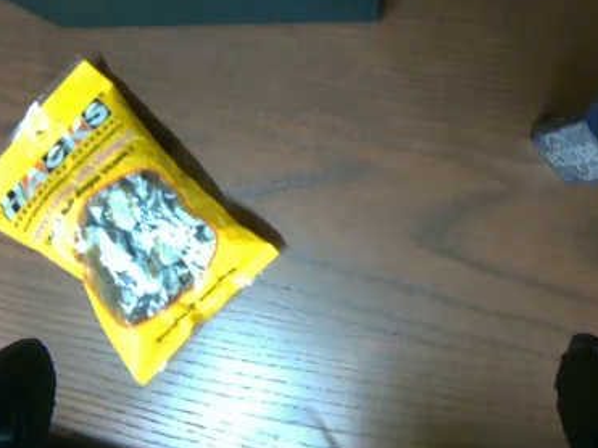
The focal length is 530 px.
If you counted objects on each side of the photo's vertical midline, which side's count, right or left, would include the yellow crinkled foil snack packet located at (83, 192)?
left

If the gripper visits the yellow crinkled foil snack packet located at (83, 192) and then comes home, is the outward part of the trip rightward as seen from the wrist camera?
no

